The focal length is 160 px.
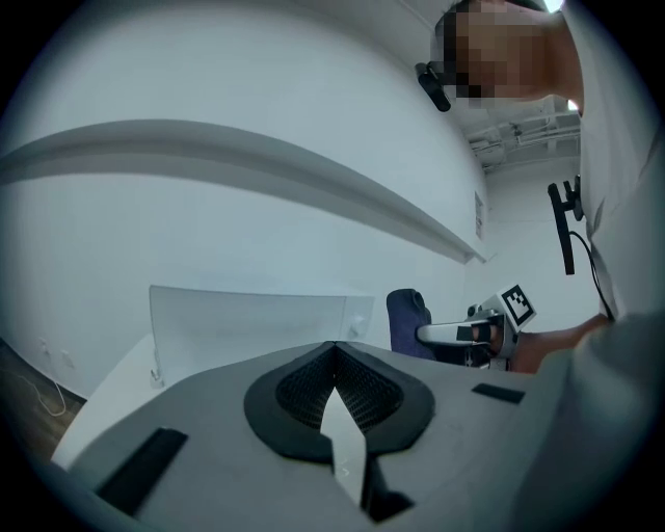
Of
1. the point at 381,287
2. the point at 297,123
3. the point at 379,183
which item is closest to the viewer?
the point at 297,123

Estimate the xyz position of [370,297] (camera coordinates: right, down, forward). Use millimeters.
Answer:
(92, 82, 383)

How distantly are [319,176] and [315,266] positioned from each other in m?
0.445

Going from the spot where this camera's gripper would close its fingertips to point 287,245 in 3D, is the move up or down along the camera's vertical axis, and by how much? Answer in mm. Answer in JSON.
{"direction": "up", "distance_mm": 138}

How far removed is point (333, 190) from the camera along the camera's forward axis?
2.484 feet

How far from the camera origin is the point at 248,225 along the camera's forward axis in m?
0.584

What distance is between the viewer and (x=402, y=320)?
208 mm

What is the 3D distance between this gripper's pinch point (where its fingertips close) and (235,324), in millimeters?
210

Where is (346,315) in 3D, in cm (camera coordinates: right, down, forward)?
(2.9, 11.5, 34.6)

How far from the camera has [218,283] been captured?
0.538 meters

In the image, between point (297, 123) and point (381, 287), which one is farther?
point (381, 287)

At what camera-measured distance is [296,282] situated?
2.283ft

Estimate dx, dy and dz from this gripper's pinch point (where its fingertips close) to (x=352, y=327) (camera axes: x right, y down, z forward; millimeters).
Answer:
(37, 97, 248)

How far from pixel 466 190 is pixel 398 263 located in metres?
1.315

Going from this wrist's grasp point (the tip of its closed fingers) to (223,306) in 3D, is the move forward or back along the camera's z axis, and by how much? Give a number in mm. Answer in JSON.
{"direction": "forward", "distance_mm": 103}

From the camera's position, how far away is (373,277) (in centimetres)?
91.9

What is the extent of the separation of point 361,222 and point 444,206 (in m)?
0.753

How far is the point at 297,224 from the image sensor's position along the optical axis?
0.684 metres

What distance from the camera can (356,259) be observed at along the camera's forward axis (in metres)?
0.851

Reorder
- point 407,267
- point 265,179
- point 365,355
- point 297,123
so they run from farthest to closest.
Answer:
point 407,267
point 265,179
point 297,123
point 365,355

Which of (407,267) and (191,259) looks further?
(407,267)

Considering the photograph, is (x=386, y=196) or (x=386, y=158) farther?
(x=386, y=196)

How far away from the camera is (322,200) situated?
735 mm

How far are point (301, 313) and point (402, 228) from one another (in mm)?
986

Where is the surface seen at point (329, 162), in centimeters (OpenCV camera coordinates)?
(-1.6, -42.3, 57.8)

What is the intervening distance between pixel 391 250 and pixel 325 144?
0.719 m

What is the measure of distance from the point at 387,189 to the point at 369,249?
344mm
